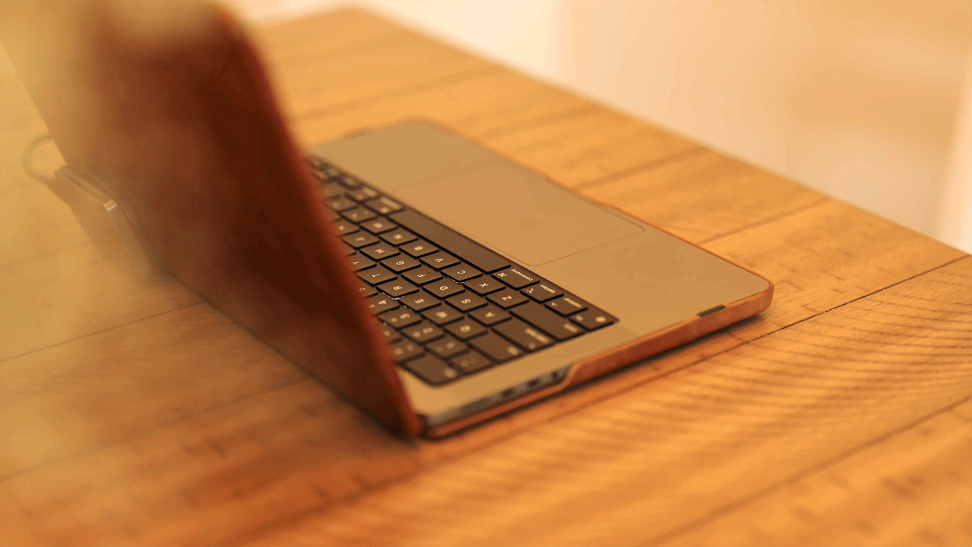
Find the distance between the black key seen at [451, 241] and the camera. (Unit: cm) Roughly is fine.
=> Approx. 80 cm.
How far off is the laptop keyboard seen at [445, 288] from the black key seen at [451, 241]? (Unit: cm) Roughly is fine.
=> Approx. 6 cm.
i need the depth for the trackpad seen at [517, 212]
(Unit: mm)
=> Approx. 843 mm.
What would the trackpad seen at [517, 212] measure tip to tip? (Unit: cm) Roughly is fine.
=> Approx. 15 cm.
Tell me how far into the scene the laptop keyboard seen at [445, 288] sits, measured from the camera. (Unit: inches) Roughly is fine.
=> Approx. 29 in.
